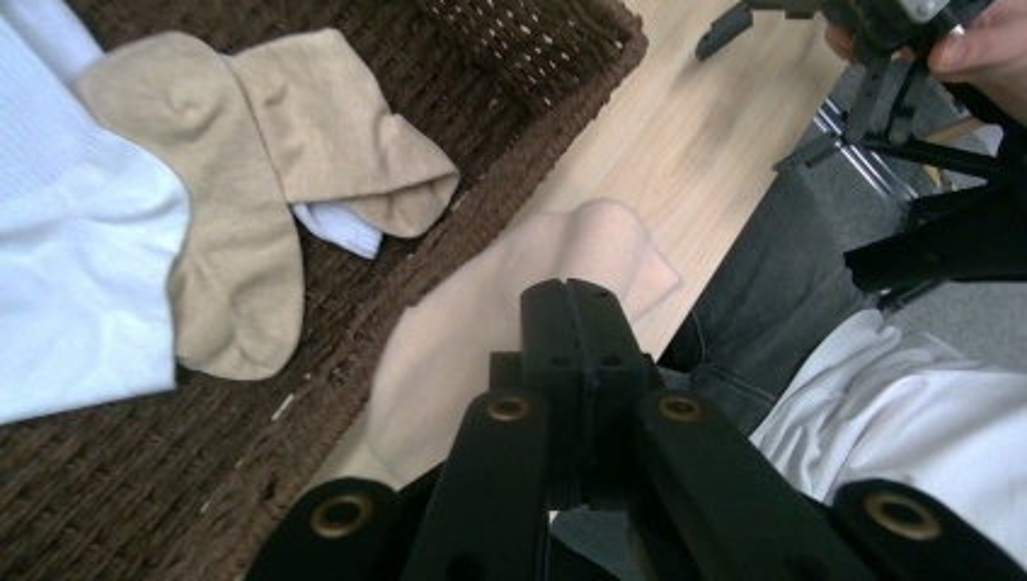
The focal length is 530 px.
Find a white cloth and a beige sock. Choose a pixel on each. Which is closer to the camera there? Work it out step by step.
White cloth: at (897, 412), depth ≈ 38.9 cm
Beige sock: at (161, 93), depth ≈ 23.1 cm
Comparison: 23.1 < 38.9
Closer to the camera: beige sock
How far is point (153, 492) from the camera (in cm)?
25.0
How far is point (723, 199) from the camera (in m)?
0.38
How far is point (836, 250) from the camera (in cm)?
50.3
